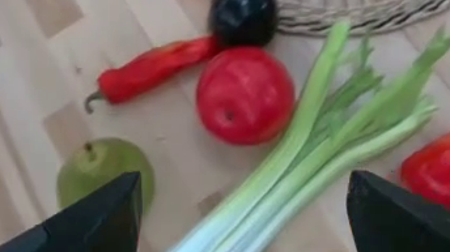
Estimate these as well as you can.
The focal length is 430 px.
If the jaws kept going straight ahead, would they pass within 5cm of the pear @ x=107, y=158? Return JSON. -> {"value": false}
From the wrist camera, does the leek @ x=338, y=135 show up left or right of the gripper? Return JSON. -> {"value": "right"}
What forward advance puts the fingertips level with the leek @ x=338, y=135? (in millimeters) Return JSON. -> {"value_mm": 217}
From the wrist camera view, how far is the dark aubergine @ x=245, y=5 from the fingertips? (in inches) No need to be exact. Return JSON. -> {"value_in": 11}
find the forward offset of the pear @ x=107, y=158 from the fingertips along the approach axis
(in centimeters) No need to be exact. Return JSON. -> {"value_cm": 18}
